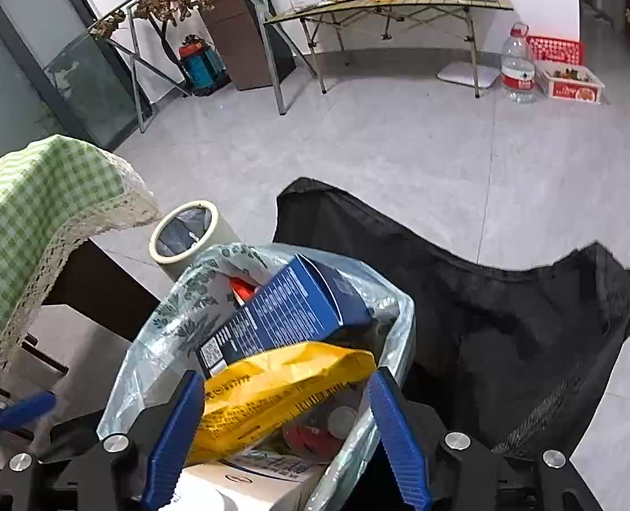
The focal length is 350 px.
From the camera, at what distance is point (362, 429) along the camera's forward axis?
210 millimetres

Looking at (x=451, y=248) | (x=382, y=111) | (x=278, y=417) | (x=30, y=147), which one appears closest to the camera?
(x=278, y=417)

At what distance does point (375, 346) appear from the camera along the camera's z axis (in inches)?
10.61

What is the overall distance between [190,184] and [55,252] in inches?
52.20

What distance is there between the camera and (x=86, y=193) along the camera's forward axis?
296 millimetres

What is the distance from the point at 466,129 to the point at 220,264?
4.197ft

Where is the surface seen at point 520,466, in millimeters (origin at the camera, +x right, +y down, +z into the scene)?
(54, 52, 65)

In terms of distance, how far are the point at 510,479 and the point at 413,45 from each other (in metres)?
2.180

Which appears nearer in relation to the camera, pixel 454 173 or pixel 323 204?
pixel 323 204

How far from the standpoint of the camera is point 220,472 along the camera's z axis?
195 millimetres

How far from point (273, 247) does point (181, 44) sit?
248.9cm

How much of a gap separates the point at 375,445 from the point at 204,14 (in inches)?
88.21

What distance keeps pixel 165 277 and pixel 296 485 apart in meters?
1.108

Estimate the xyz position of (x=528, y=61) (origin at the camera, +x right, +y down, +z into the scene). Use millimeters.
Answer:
(1006, -924, 1205)

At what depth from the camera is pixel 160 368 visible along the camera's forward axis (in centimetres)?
29.5

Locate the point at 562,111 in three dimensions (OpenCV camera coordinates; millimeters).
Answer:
(1153, -694, 1204)

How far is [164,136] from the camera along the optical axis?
6.751 feet

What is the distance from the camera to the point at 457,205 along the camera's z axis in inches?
40.39

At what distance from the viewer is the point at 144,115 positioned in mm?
2414

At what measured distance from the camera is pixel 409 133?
4.328ft

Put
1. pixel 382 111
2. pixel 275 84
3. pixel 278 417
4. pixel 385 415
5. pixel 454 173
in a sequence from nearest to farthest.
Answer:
pixel 385 415 < pixel 278 417 < pixel 454 173 < pixel 382 111 < pixel 275 84

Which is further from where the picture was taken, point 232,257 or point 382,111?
point 382,111

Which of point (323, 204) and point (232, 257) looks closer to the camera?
point (232, 257)
